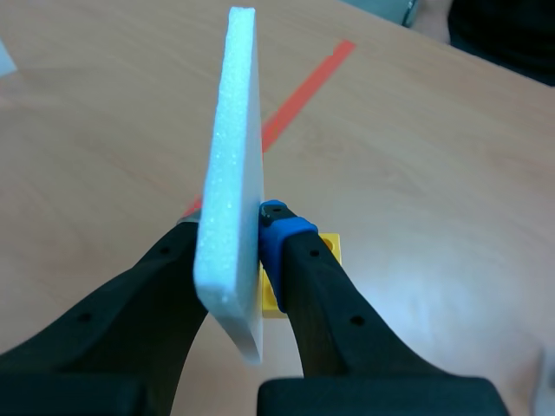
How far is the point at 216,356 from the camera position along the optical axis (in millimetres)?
243

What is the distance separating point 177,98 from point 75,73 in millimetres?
121

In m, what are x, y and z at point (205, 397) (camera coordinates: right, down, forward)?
(-0.052, 0.130, 0.229)

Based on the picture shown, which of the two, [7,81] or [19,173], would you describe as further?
[7,81]

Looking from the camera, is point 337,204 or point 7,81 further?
point 7,81

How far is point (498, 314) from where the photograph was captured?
0.280 metres

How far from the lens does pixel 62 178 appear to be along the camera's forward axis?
0.306 meters

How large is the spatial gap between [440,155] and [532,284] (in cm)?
15.1

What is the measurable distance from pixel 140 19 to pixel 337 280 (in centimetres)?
49.0

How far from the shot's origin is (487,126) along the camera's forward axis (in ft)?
1.307

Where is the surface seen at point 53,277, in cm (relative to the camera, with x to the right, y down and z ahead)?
(-17.8, 5.5, 25.9)

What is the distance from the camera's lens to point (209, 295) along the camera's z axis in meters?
0.064

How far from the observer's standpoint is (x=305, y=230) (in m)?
0.099

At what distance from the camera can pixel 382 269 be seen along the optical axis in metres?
0.290

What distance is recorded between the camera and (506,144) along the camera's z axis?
38.6cm

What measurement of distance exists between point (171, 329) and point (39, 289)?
0.755 ft

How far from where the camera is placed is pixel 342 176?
33.8 centimetres

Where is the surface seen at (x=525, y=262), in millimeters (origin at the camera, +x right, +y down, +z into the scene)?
(223, 51, 308)

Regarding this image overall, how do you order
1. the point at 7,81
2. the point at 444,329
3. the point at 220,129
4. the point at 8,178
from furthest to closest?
the point at 7,81 → the point at 8,178 → the point at 444,329 → the point at 220,129

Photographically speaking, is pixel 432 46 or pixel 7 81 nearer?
pixel 7 81

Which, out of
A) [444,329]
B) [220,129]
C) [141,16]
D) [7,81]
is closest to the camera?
[220,129]

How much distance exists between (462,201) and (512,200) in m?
0.056

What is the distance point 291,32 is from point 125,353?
473 mm
